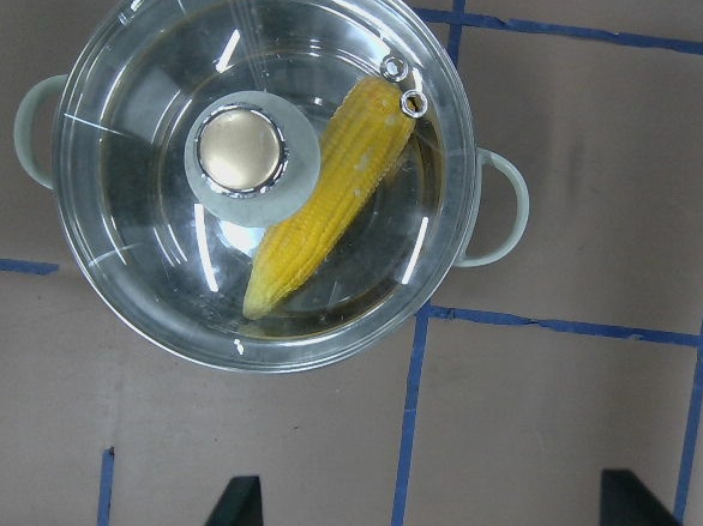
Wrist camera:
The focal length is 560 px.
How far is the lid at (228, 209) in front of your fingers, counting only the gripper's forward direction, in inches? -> 5.2
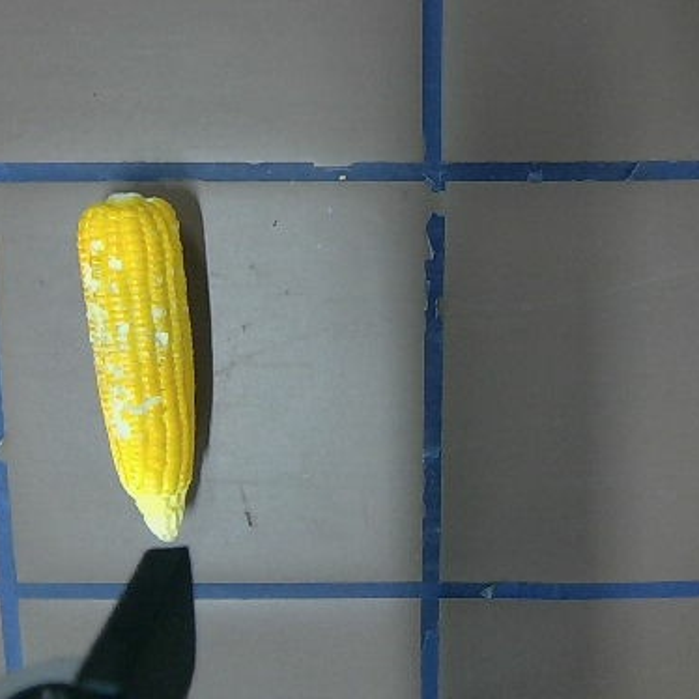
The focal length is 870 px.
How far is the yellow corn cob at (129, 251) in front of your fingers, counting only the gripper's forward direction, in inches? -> 10.8
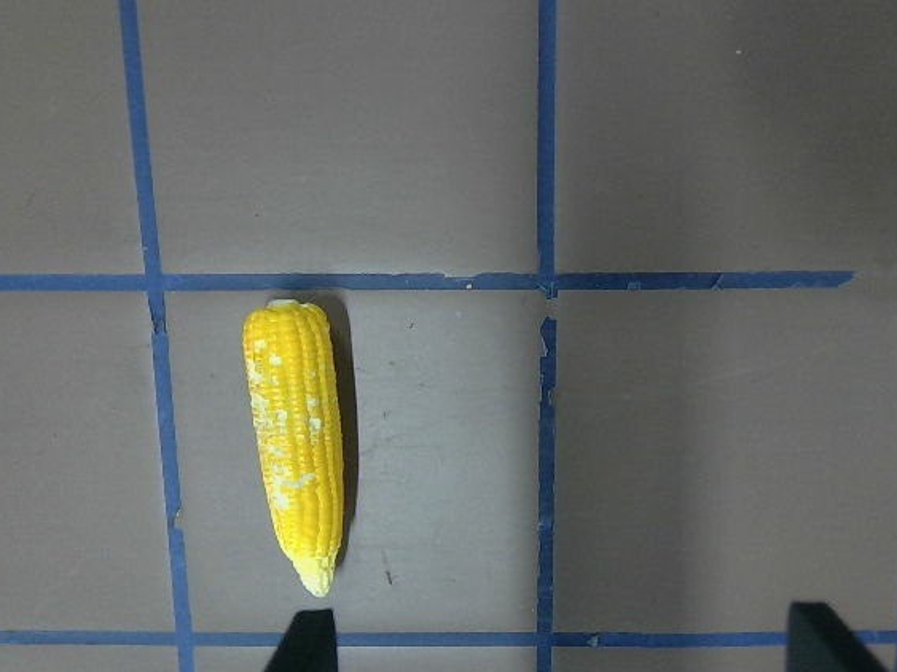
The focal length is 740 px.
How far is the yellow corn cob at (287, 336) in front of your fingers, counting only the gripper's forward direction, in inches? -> 10.8
